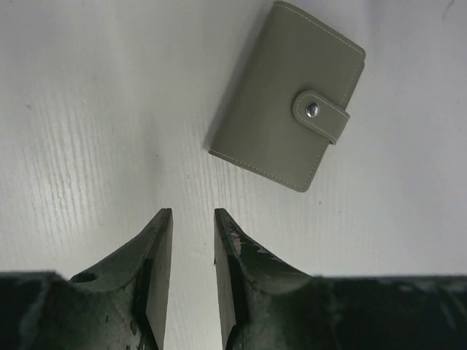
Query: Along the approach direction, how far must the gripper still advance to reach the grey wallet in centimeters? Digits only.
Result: 7.6
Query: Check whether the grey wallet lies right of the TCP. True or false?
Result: True
